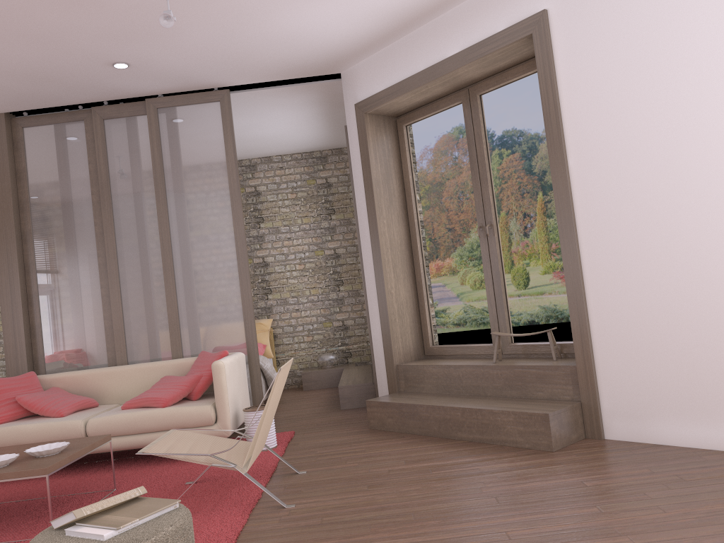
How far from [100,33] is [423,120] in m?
2.72

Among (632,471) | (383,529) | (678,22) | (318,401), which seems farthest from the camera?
(318,401)

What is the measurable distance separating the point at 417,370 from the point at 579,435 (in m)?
1.60

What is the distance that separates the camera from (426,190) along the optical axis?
5.67 m

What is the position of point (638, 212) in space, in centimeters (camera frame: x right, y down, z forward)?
(169, -36, 383)

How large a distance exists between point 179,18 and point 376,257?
2.50m

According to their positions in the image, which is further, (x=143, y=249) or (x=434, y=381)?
(x=143, y=249)

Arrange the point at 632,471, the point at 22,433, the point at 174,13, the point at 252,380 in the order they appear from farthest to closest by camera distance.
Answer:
the point at 252,380, the point at 22,433, the point at 174,13, the point at 632,471

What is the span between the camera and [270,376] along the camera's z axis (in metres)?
7.18

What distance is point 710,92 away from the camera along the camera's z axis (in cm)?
348

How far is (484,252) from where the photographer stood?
17.0 feet

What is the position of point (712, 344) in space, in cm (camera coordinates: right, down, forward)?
(198, 41, 355)

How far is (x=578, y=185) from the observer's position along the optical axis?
4.13 m

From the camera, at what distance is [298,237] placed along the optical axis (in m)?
8.72

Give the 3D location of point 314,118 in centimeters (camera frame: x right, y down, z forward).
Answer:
(-55, -177, 726)

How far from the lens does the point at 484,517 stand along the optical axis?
116 inches

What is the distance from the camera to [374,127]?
5.73m

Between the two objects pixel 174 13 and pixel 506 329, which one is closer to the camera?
pixel 174 13

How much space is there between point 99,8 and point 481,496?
12.8ft

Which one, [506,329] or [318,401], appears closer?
[506,329]

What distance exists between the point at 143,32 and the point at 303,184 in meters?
4.23

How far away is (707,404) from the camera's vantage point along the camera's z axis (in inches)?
141

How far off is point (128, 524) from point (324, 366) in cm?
610
